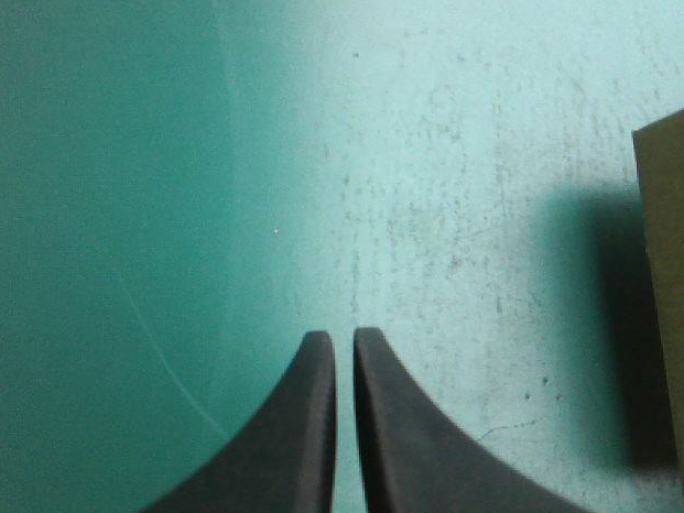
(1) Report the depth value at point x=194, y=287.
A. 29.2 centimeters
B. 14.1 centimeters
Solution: A. 29.2 centimeters
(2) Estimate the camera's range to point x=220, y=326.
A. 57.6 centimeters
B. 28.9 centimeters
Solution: B. 28.9 centimeters
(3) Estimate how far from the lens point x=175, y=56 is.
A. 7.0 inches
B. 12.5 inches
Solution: B. 12.5 inches
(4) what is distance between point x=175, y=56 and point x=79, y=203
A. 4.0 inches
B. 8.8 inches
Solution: A. 4.0 inches
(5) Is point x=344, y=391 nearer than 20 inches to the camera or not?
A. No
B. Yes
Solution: B. Yes
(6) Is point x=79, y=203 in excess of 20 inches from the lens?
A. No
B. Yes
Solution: A. No
